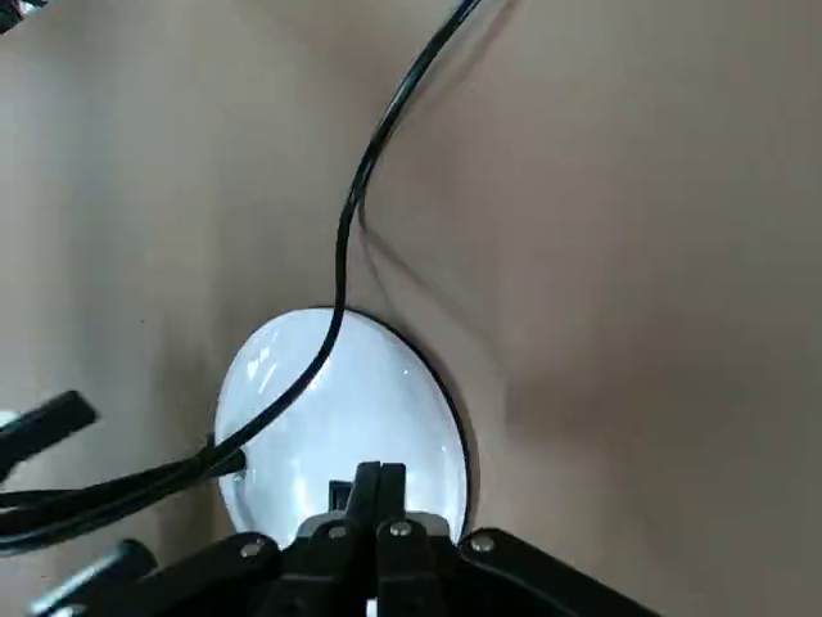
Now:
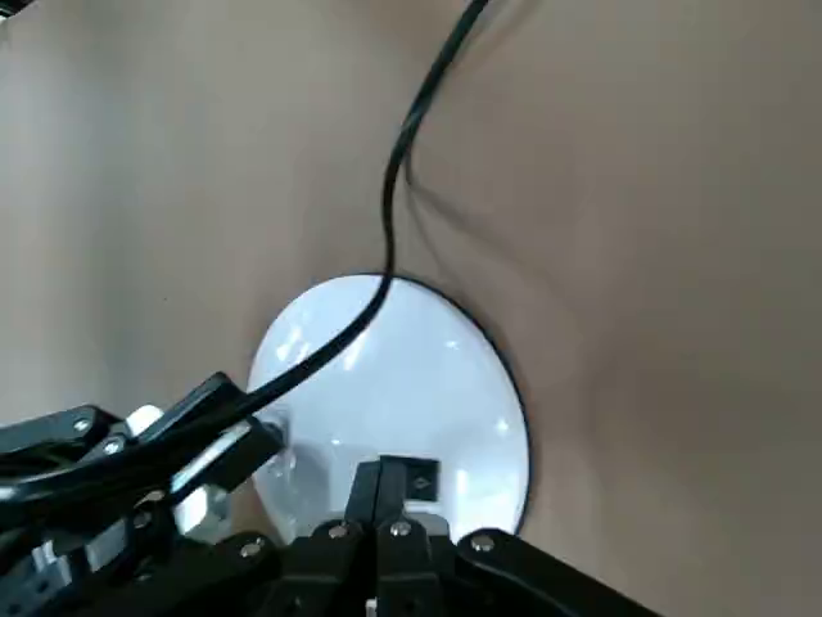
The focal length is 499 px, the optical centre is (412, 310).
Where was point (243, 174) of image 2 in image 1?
[213, 208]
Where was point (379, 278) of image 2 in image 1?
[332, 312]
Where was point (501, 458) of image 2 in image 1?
[441, 478]
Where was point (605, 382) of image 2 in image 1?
[529, 408]
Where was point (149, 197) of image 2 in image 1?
[127, 226]
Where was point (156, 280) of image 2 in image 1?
[134, 305]
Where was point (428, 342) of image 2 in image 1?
[377, 371]
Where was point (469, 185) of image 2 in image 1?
[413, 229]
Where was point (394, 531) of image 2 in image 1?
on the gripper
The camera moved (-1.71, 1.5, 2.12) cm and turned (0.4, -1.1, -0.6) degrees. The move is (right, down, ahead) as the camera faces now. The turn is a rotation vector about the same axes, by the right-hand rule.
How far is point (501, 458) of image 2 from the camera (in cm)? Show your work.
Match in image 1: (441, 478)
Lens distortion: small
Corrected for the turn = (441, 478) rotated by (-0.4, 1.1, 0.6) degrees = (449, 482)
Parallax in x = 449 - 501 = -52 px
Pixels from centre = 449 - 412 = 37 px
Depth = (focal length × move right - pixels from centre × move ahead) / parallax = (499 × (-1.71) - 37 × 2.12) / (-52) = (-853.29 - 78.44) / (-52) = -931.73 / (-52) = 17.9 cm
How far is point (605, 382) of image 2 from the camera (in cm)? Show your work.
Match in image 1: (529, 408)
Lens distortion: small
Corrected for the turn = (529, 408) rotated by (-0.4, 1.1, 0.6) degrees = (538, 413)
Parallax in x = 538 - 605 = -67 px
Pixels from centre = 538 - 412 = 126 px
Depth = (focal length × move right - pixels from centre × move ahead) / parallax = (499 × (-1.71) - 126 × 2.12) / (-67) = (-853.29 - 267.12) / (-67) = -1120.41 / (-67) = 16.7 cm
